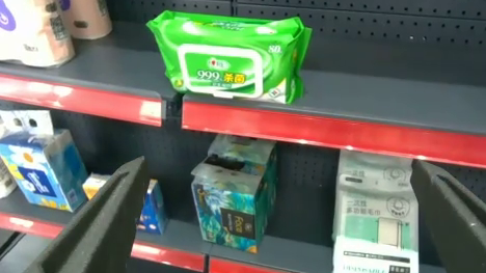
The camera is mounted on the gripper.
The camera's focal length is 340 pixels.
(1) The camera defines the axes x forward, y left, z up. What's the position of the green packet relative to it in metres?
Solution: (0.427, 0.033, 0.162)
